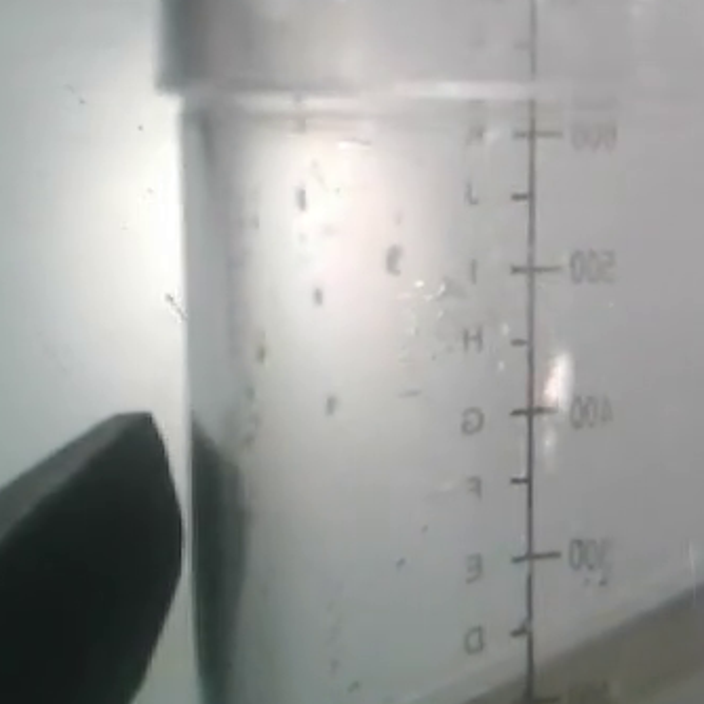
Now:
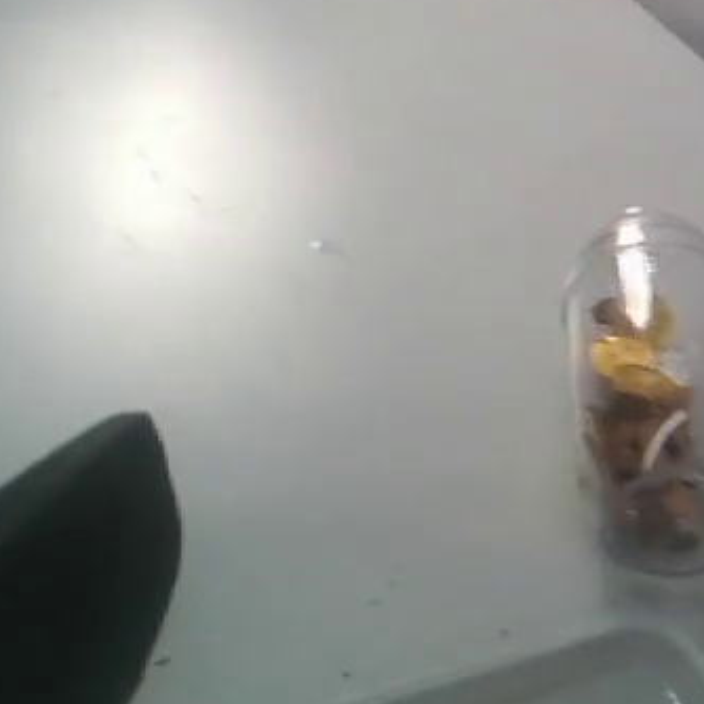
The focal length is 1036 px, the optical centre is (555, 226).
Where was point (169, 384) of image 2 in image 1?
[80, 288]
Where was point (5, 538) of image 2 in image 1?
on the gripper
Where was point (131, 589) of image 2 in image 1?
on the gripper
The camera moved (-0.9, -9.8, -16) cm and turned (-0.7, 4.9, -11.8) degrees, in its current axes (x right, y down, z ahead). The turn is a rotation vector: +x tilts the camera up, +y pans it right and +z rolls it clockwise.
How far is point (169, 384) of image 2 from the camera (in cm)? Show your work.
In image 1: (80, 288)
Lens distortion: small
With the camera's turn undone = (80, 288) rotated by (0.7, -4.9, 11.8) degrees = (-33, 166)
Disparity in y = 166 − 384 = -218 px
Pixels from centre = 166 − 226 = -60 px
Depth = (focal length × move down − pixels from centre × move ahead) / disparity = (1036 × (-9.8) − (-60) × (-16)) / (-218) = (-10152.8 − 960) / (-218) = -11112.8 / (-218) = 51.0 cm
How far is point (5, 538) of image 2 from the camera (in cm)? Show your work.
In image 1: it moves with the camera, so can't triangulate
Estimated depth ≈ 8.7 cm
